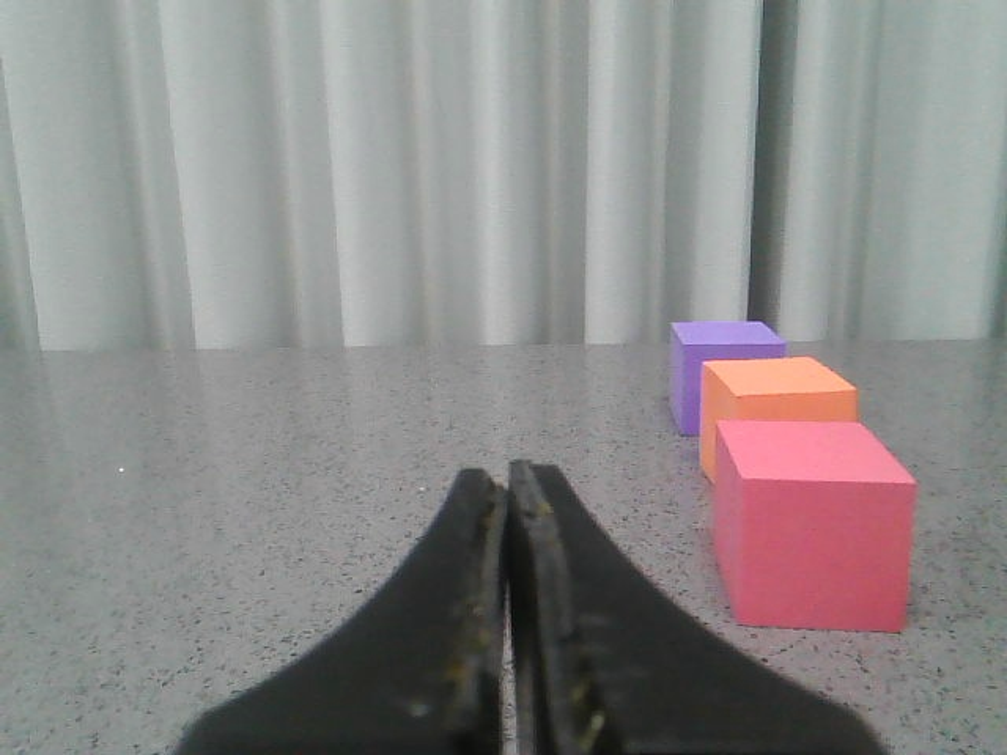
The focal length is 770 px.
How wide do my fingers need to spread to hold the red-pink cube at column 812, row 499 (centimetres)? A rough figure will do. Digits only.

7

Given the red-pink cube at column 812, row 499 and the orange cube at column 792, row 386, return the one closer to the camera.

red-pink cube

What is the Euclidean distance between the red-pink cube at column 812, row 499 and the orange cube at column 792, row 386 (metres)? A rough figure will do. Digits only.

0.11

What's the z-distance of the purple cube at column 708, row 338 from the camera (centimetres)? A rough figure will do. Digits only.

48

